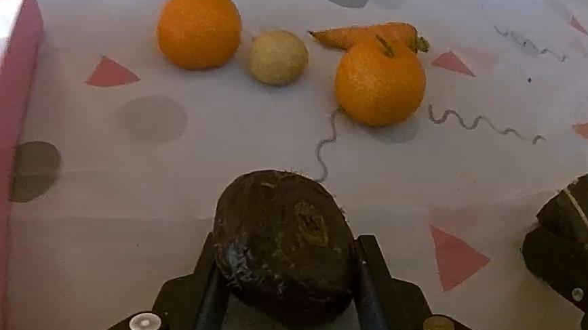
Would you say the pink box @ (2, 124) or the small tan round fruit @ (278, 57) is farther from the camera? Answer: The small tan round fruit
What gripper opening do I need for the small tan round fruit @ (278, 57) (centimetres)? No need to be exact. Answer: 3 centimetres
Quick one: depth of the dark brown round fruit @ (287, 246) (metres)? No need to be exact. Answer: 0.09 metres
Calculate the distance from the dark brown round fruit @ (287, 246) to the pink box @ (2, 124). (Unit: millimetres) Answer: 113 millimetres
